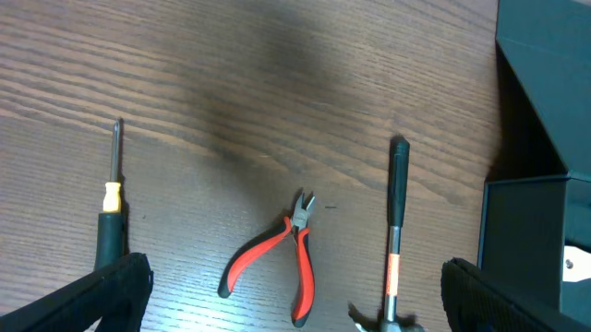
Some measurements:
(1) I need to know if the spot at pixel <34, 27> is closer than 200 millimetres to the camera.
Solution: no
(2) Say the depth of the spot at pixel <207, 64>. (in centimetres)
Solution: 27 centimetres
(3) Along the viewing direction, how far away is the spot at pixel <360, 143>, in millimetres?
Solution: 287 millimetres
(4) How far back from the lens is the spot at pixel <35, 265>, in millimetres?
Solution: 226 millimetres
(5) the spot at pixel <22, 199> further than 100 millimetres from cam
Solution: yes
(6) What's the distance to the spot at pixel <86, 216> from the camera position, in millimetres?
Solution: 237 millimetres
